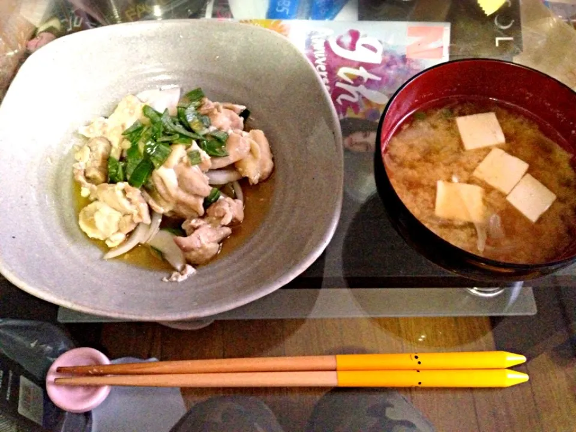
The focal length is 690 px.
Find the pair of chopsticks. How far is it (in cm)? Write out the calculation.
Position in the image: (311, 372)
Opposite edges: (55, 380), (527, 376)
Size in pixels = √((527 - 55)² + (380 - 376)²) = 472 px
True size ≈ 21.9 cm
Depth = focal length × true size / size in pixels = 690 × 21.9 / 472 = 32.0 cm
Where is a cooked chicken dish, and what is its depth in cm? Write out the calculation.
Position in the image: (168, 175)
Opposite edges: (78, 215), (264, 134)
Size in pixels = √((264 - 78)² + (215 - 134)²) = 203 px
True size ≈ 10.9 cm
Depth = focal length × true size / size in pixels = 690 × 10.9 / 203 = 37.0 cm
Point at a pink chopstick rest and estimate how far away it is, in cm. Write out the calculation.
Position in the image: (76, 392)
Opposite edges: (70, 411), (84, 348)
Size in pixels = √((84 - 70)² + (411 - 348)²) = 65 px
True size ≈ 3.0 cm
Depth = focal length × true size / size in pixels = 690 × 3.0 / 65 = 31.8 cm
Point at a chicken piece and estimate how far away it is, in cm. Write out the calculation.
Position in the image: (179, 186)
Opposite edges: (177, 144), (180, 216)
Size in pixels = √((180 - 177)² + (216 - 144)²) = 72 px
True size ≈ 3.8 cm
Depth = focal length × true size / size in pixels = 690 × 3.8 / 72 = 36.4 cm
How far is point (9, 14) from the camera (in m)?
0.417
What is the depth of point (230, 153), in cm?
37.1
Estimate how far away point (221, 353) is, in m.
0.334
